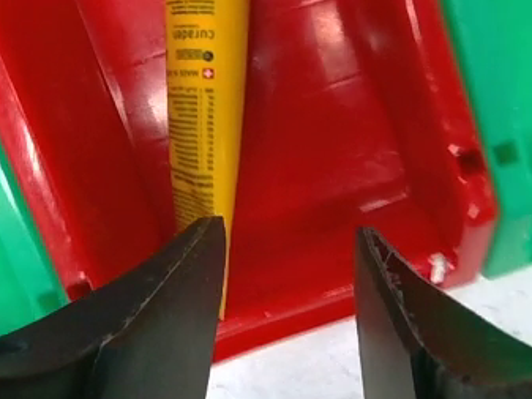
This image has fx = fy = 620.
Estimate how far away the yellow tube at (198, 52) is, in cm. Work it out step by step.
Physical size ~ 2.5 cm
Edges: (168, 52), (245, 52)
Size in the image = 245 - 168 = 77 px
Distance from the camera = focal length * physical size / size in the image = 620 * 2.5 / 77 = 20.1 cm
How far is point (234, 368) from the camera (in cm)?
26.2
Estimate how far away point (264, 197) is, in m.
0.241
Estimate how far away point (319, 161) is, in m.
0.239
